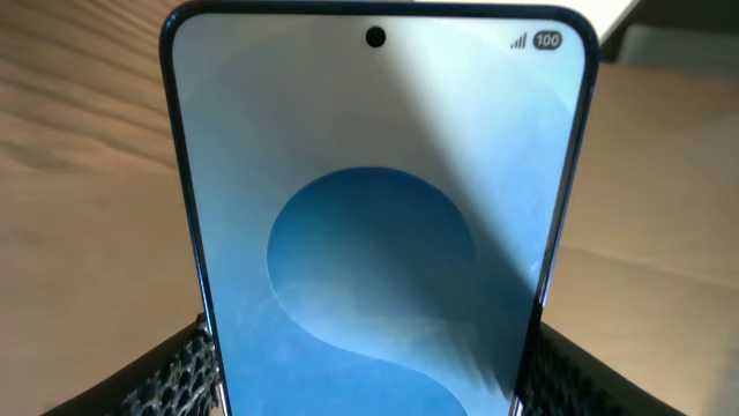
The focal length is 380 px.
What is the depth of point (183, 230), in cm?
29.2
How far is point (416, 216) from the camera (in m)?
0.075
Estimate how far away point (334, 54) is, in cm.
6.5
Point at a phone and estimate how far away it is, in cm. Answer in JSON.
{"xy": [378, 119], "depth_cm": 6.8}
